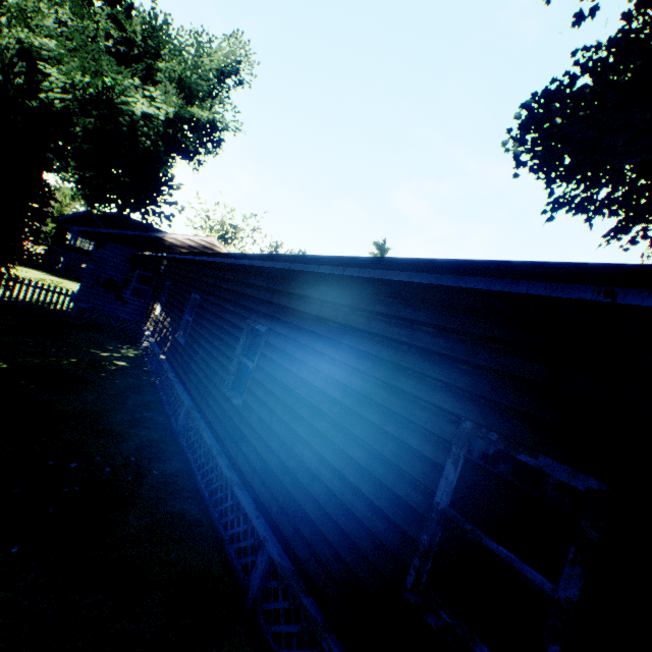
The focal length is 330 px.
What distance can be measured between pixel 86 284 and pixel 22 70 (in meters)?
21.0

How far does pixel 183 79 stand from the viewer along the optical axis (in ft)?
95.9

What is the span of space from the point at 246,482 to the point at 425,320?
12.8 ft

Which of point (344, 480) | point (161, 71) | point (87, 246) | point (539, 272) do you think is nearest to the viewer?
point (539, 272)

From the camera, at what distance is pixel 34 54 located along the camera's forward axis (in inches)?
974

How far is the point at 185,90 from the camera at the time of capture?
3034 cm

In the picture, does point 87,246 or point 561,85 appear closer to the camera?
point 561,85

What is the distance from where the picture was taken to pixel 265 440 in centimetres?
511

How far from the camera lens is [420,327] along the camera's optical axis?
3414 mm

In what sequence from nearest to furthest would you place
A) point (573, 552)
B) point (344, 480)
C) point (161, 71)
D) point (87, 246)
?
1. point (573, 552)
2. point (344, 480)
3. point (161, 71)
4. point (87, 246)

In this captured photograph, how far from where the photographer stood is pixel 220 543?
17.6 ft

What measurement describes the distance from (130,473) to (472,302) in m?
6.94

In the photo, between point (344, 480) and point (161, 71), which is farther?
point (161, 71)

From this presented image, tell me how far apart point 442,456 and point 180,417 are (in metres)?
7.48

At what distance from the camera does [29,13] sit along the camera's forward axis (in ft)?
76.9

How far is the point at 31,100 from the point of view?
34.8 ft

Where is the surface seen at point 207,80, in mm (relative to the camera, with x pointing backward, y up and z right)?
(-30891, 23216, -11246)

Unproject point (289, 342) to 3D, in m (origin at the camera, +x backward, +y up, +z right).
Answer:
(-5.32, -0.27, -0.59)

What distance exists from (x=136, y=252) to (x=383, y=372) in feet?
58.9

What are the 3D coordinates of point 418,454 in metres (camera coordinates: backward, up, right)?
(-3.05, -1.20, 0.86)

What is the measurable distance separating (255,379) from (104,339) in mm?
13097

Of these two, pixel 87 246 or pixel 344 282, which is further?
pixel 87 246

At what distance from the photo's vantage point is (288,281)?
5.91 m
